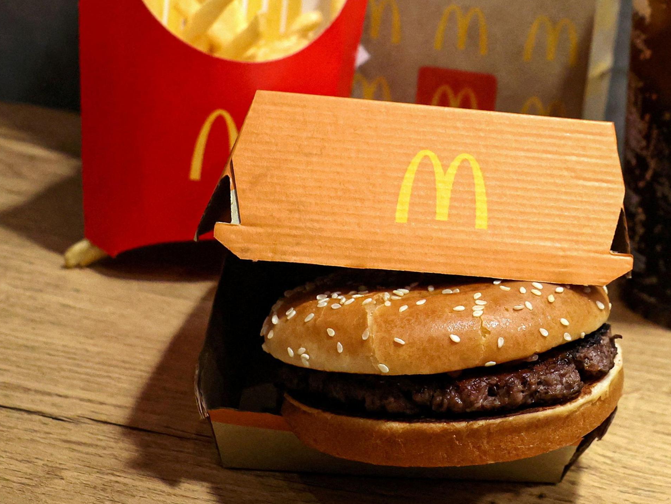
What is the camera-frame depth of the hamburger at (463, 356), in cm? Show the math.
Edges: (262, 347), (622, 368)
Actual size across the view ≈ 10.0 cm
Size in the image = √((622 − 262)² + (368 − 347)²) = 361 px
Focal length ≈ 930 px
Depth = focal length × actual size / size in the image = 930 × 10.0 / 361 = 25.8 cm
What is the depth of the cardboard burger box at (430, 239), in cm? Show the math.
Edges: (195, 233), (625, 231)
Actual size across the view ≈ 12.5 cm
Size in the image = √((625 − 195)² + (233 − 231)²) = 430 px
Depth = focal length × actual size / size in the image = 930 × 12.5 / 430 = 27.0 cm
